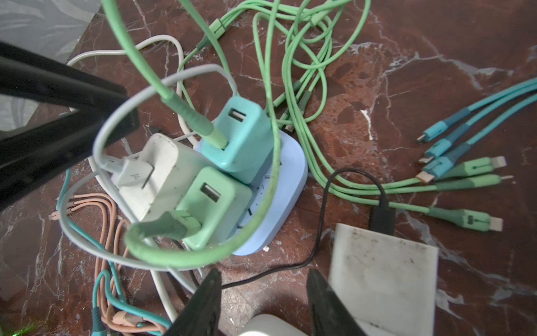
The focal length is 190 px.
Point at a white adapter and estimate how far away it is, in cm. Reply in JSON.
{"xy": [153, 197], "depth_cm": 10.1}
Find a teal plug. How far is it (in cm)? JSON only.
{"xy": [243, 123], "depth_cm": 10.7}
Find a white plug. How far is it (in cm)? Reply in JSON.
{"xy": [135, 173], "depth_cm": 9.9}
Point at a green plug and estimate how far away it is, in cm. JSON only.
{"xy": [470, 219], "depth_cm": 12.2}
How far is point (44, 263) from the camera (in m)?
0.25
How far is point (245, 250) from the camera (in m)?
0.14
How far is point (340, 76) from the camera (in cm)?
17.8
